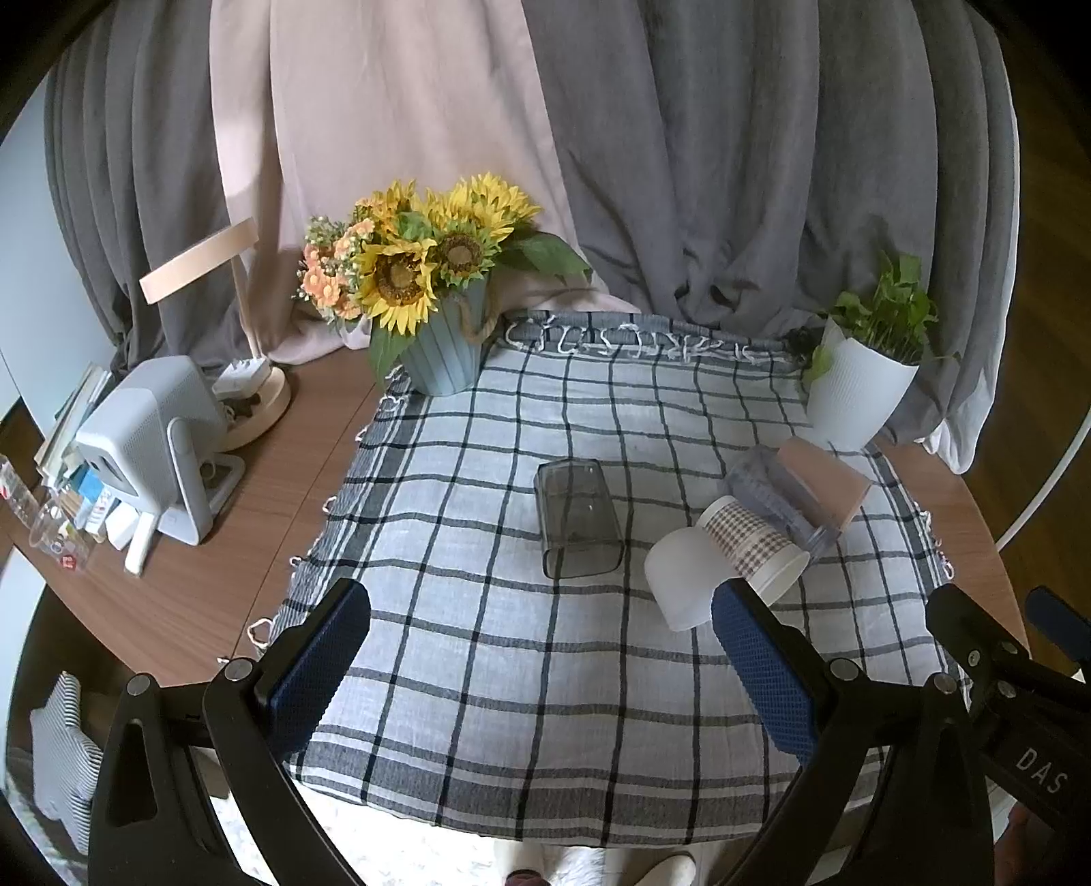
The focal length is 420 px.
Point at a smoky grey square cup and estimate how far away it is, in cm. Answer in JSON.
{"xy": [578, 518], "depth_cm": 39.1}
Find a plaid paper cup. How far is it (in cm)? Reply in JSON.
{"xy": [754, 549], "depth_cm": 29.4}
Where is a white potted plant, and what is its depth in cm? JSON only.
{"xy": [860, 388], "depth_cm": 38.7}
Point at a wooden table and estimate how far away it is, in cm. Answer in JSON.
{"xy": [205, 587], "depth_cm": 33.2}
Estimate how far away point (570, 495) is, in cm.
40.9
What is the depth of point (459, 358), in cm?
50.0
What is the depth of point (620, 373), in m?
0.561
